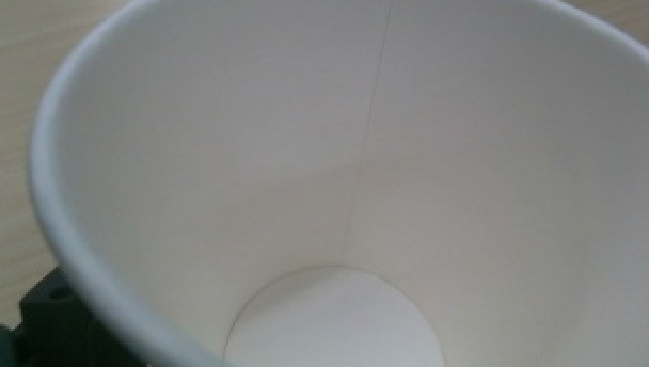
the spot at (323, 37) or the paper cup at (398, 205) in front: the spot at (323, 37)
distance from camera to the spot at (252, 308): 5.6 inches
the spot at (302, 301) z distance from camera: 5.7 inches
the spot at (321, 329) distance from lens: 5.5 inches
